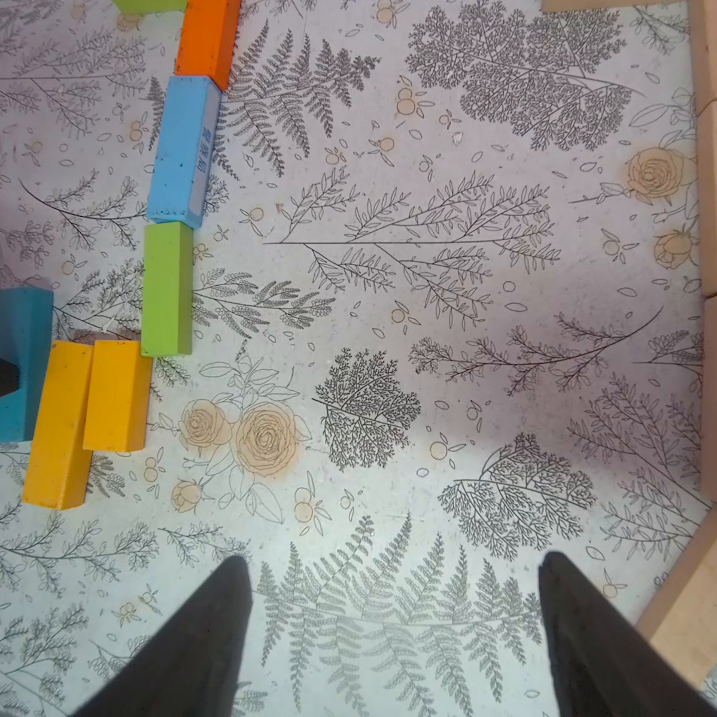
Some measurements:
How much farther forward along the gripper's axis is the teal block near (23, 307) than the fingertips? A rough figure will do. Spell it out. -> one hundred seventy-one millimetres
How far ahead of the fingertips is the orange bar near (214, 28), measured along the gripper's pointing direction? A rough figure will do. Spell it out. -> two hundred forty-six millimetres
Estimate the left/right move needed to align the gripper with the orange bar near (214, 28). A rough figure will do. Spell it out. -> left one hundred fourteen millimetres
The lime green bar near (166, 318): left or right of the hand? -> left
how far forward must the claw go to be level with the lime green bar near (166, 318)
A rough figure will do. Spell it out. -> one hundred fifty-five millimetres
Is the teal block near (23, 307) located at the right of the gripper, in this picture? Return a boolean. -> false
